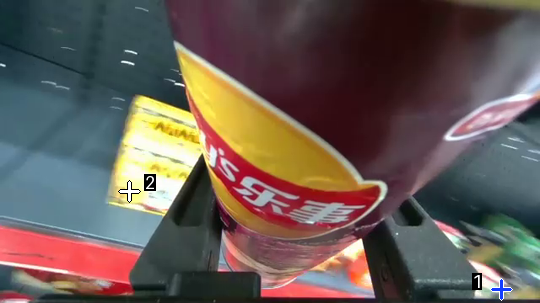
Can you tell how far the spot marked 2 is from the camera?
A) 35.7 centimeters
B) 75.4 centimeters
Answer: A
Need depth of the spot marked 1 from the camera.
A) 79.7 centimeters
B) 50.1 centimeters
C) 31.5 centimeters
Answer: B
